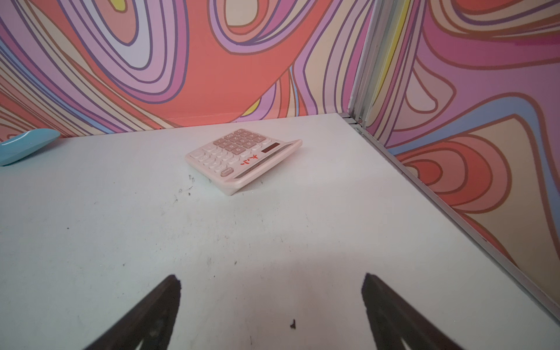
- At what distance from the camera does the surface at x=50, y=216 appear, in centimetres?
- 23.2 cm
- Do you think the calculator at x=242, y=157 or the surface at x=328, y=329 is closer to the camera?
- the surface at x=328, y=329
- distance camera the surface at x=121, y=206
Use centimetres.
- 24.1 cm
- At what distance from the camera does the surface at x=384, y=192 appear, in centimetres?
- 25.7 cm
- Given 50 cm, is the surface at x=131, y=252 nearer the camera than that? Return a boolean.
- true
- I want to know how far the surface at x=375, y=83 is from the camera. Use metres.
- 0.419 m
